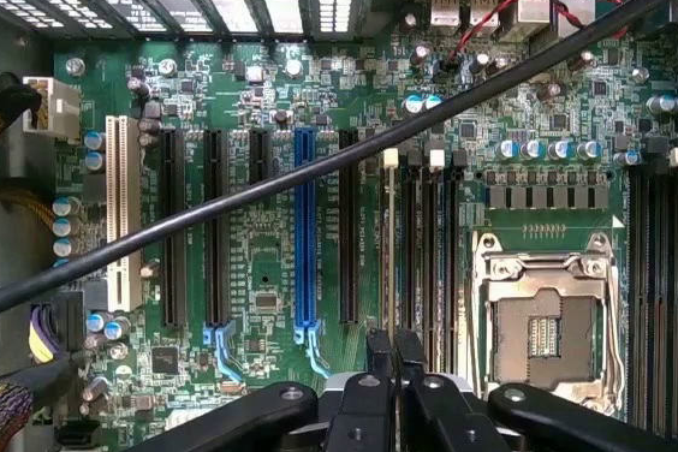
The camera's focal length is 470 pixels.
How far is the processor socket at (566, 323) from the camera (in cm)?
23.1
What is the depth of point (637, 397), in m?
0.23
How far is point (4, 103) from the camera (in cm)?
15.7
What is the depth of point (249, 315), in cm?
22.5
